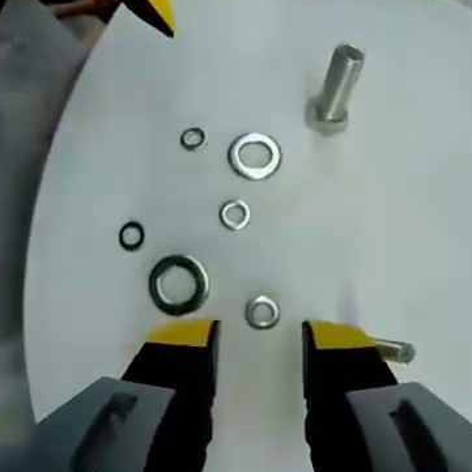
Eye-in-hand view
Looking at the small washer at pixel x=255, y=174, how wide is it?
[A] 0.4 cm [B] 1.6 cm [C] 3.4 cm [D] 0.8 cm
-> [C]
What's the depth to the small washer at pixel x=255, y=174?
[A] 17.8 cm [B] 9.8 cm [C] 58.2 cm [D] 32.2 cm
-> [A]
